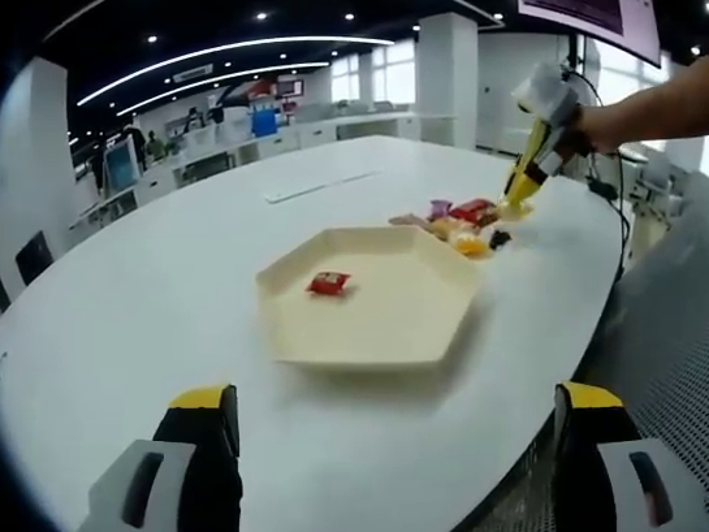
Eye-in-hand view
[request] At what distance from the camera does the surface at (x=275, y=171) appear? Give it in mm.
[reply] 833
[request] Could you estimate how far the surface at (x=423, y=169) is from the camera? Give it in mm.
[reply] 677
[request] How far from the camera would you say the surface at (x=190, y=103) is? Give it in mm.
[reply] 4988
